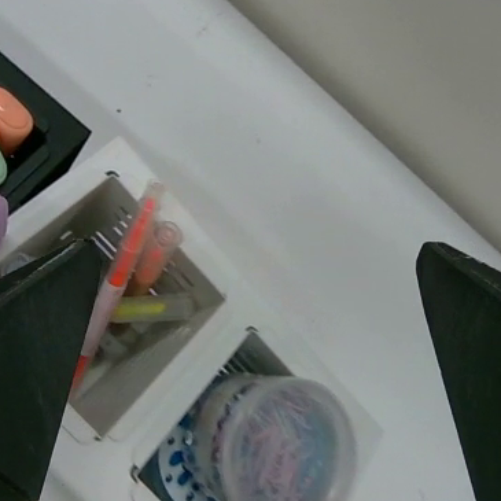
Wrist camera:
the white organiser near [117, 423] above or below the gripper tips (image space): below
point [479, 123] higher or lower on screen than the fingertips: higher
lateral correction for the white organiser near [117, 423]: left 0.05 m
